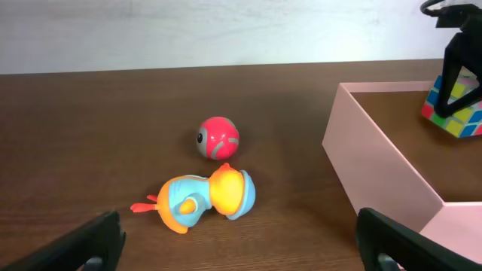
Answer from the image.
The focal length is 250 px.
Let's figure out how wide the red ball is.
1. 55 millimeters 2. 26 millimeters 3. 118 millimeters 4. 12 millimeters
1
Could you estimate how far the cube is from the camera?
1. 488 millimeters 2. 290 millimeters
2
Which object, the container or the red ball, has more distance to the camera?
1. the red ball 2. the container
1
